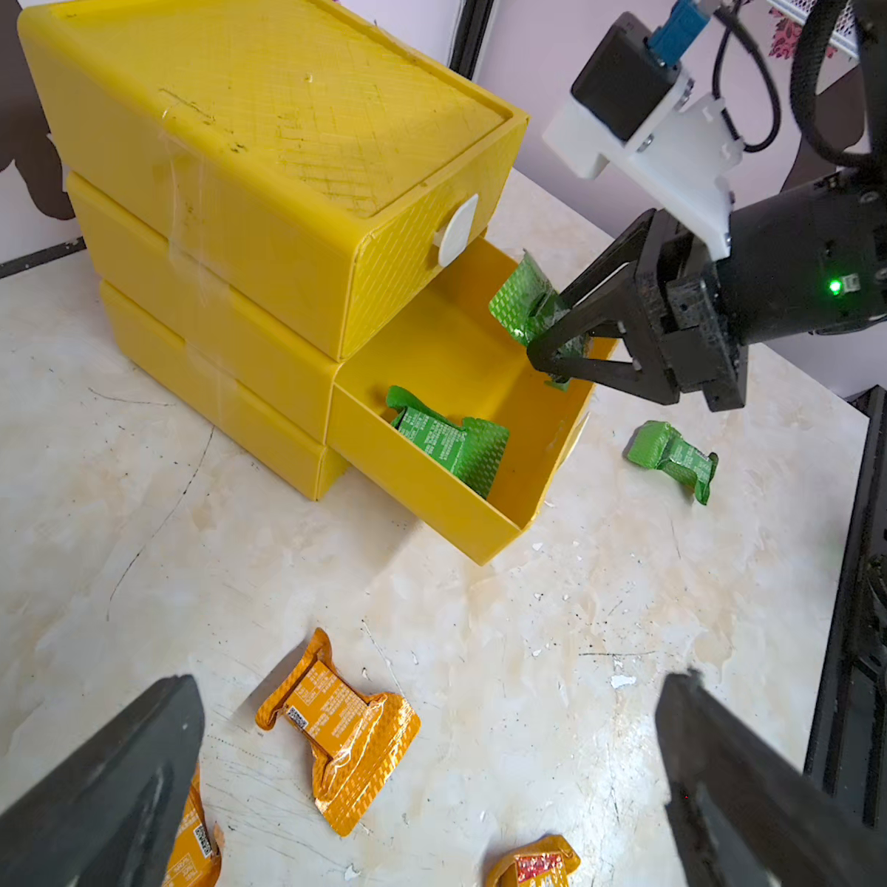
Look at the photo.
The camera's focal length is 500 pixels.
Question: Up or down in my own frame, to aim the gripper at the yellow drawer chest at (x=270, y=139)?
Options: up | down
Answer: up

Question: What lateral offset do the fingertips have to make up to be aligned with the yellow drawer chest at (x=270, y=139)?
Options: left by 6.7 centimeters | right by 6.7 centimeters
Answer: left by 6.7 centimeters

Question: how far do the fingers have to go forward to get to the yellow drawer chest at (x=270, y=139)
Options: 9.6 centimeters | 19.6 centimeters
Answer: 19.6 centimeters

